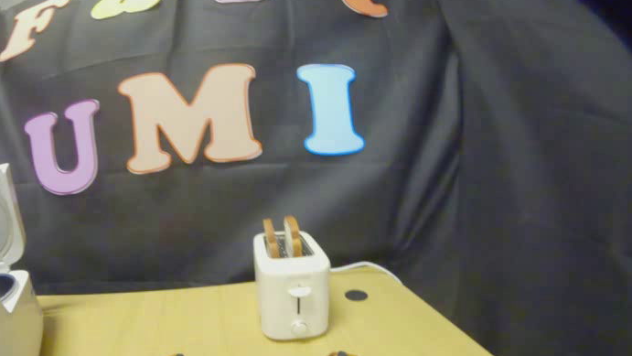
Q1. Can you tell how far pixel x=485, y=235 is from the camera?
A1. Around 81.2 cm.

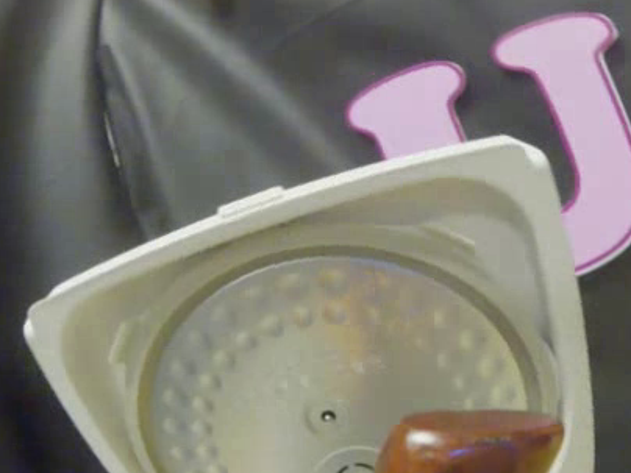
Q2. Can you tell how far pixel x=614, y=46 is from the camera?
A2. Around 40.7 cm.

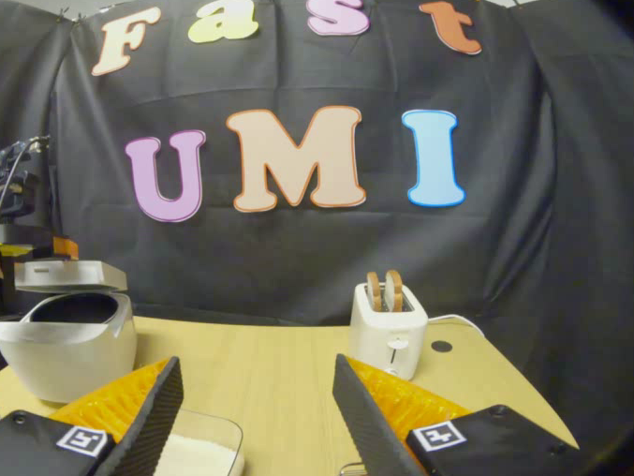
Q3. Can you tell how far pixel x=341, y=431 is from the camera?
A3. Around 40.3 cm.

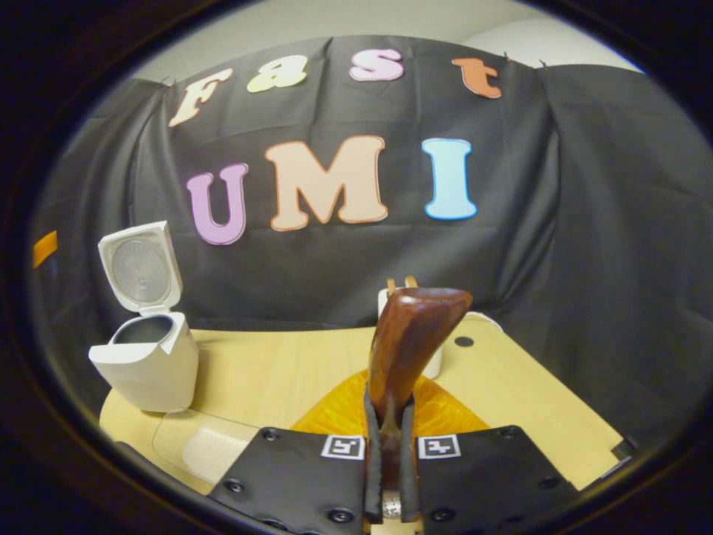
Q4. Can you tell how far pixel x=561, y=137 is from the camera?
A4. Around 51.9 cm.

